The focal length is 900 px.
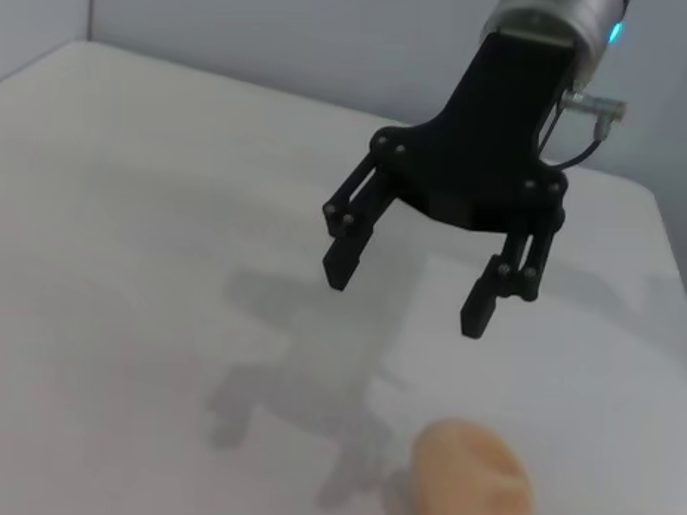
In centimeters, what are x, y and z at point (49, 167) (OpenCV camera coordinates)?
(-20.0, -6.1, 61.1)

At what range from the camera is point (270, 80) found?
903 mm

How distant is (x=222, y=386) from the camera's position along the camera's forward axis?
0.45 m

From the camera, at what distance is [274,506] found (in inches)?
15.71

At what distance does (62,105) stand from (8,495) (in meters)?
0.42

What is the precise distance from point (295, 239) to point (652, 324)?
0.810 feet

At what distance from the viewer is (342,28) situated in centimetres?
86.8

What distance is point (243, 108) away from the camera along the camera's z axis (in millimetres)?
794

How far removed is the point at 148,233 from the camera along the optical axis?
0.57 metres

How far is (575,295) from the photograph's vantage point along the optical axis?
2.099 ft

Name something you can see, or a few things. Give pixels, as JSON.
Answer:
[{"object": "pastry", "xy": [471, 489]}]

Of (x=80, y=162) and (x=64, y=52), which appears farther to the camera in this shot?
(x=64, y=52)

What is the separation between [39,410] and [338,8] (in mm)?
562

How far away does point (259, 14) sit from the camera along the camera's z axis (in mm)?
876

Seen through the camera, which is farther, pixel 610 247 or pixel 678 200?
pixel 678 200

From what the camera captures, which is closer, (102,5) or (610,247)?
(610,247)

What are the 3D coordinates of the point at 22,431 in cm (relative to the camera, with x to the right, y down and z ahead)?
(-14.2, 7.7, 39.4)

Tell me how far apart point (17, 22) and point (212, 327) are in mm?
382
